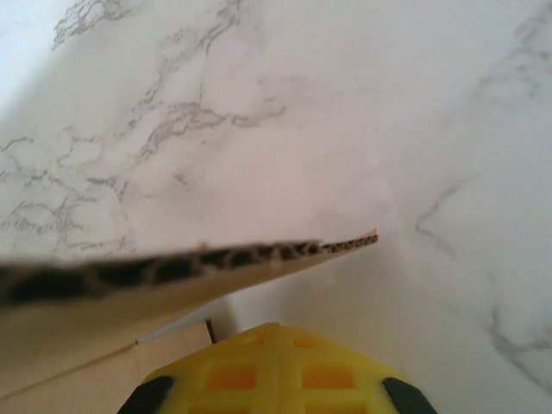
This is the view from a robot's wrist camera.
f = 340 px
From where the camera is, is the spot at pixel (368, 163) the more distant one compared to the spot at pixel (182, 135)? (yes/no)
No.
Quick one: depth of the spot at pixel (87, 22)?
The range from the camera to the spot at pixel (87, 22) is 6.1 inches.
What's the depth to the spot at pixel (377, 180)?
The z-distance from the camera to the spot at pixel (377, 180) is 3.5 inches.
